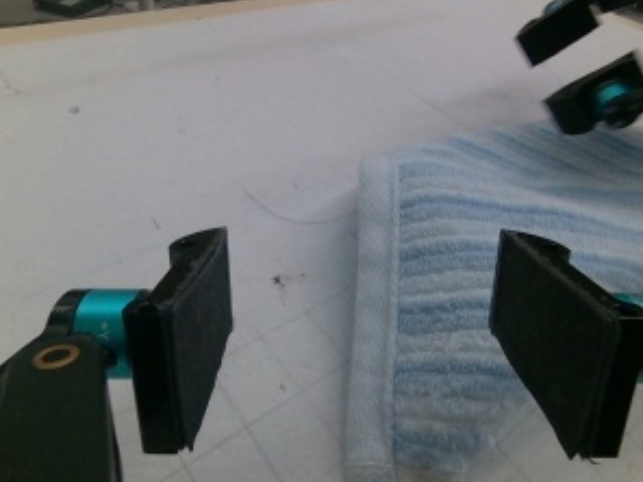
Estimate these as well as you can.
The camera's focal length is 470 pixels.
### From the camera's viewpoint, is the spot at pixel (581,402) closer in than the spot at pixel (101,68)?
Yes.

### what's the real distance the spot at pixel (159,389) to the spot at pixel (129,407)
A rough figure will do.
Around 3 in.

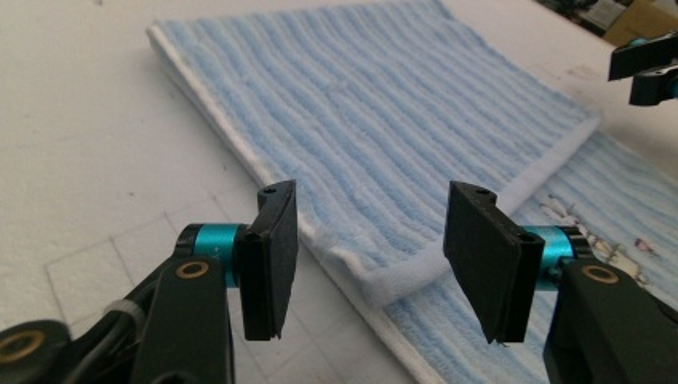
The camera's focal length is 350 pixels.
### From the camera's viewpoint, is the spot at pixel (466,178) closer in than the spot at pixel (67,112)?
No.

### what's the real distance the spot at pixel (98,21) to the spot at pixel (67,112)
A rough figure will do.
Around 3 in.

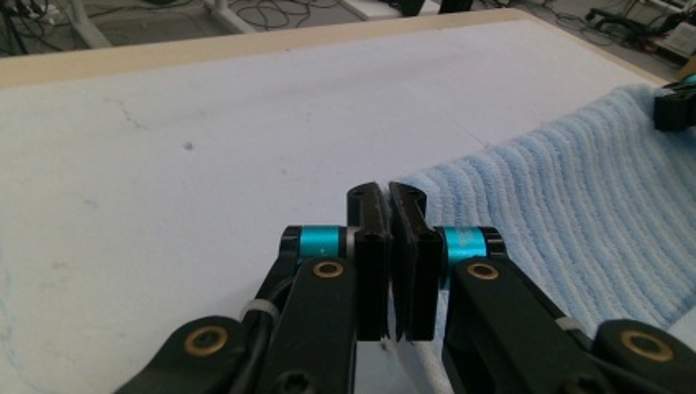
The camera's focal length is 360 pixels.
### From the camera's viewpoint, is the spot at pixel (228,329) closer in than the spot at pixel (550,164)?
Yes.

### what's the real distance the spot at pixel (496,96) to the spot at pixel (361,233)
A rough figure will do.
Around 12 in.

